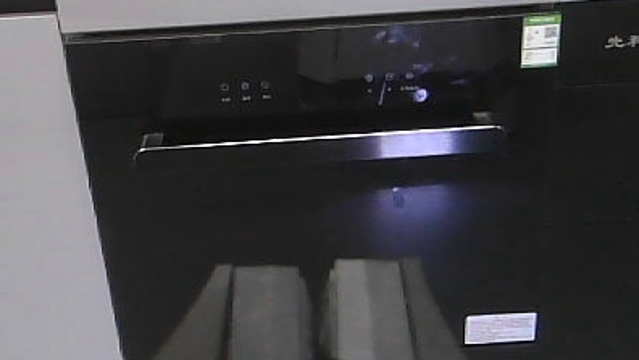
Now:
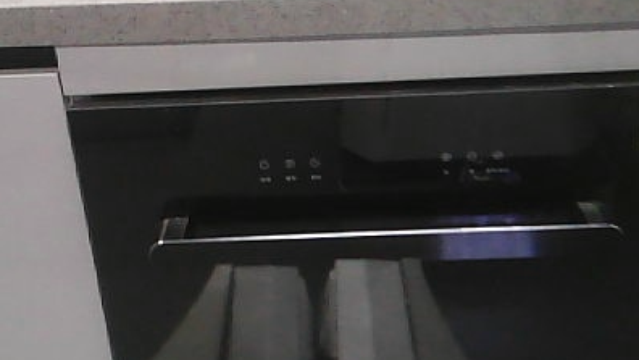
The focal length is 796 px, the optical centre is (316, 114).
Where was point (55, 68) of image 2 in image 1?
[54, 11]
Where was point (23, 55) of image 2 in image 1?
[27, 0]
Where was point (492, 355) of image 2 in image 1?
[414, 244]
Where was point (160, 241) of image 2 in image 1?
[141, 149]
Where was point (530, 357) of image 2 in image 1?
[444, 245]
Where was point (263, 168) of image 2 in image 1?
[224, 90]
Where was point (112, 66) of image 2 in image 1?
[101, 8]
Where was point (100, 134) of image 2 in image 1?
[93, 66]
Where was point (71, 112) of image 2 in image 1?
[68, 46]
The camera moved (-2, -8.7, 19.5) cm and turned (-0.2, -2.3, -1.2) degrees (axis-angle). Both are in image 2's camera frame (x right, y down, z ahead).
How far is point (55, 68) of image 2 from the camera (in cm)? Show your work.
Match in image 1: (54, 11)
Lens distortion: small
Without the rotation = (54, 11) rotated by (0.2, 2.3, 1.2) degrees = (91, 4)
Disparity in y = 4 - 68 = -64 px
Pixels from centre = 4 - 114 = -110 px
Depth = (focal length · move down - pixels from centre · move ahead) / disparity = (796 · (-8.7) - (-110) · 19.5) / (-64) = (-6925.2 - (-2145)) / (-64) = -4780.2 / (-64) = 74.7 cm
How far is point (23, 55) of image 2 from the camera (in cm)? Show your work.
Match in image 1: (27, 0)
Lens distortion: small
Without the rotation = (27, 0) rotated by (0.2, 2.3, 1.2) degrees = (65, -7)
Disparity in y = -7 - 55 = -62 px
Pixels from centre = -7 - 114 = -121 px
Depth = (focal length · move down - pixels from centre · move ahead) / disparity = (796 · (-8.7) - (-121) · 19.5) / (-62) = (-6925.2 - (-2359.5)) / (-62) = -4565.7 / (-62) = 73.6 cm
